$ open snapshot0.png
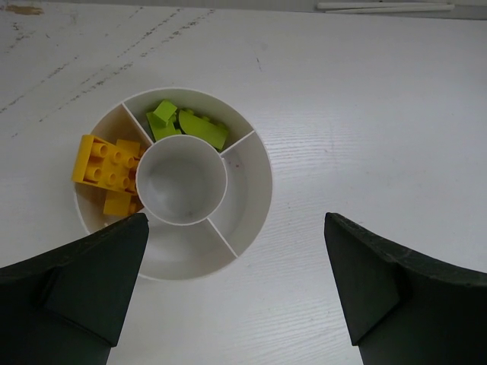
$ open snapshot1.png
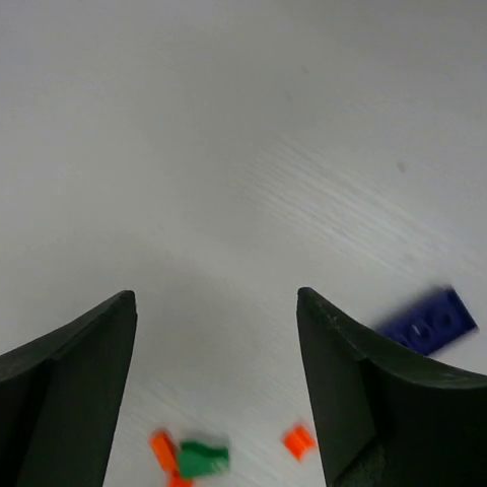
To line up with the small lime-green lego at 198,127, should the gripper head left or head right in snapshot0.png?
Left.
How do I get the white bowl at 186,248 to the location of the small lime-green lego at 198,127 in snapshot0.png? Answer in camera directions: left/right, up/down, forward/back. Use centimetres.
2.1 centimetres to the right, 11.8 centimetres up and 4.9 centimetres back.
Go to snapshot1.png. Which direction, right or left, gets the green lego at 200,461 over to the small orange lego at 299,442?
Right.
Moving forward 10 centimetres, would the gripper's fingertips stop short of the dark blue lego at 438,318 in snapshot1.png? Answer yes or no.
No.
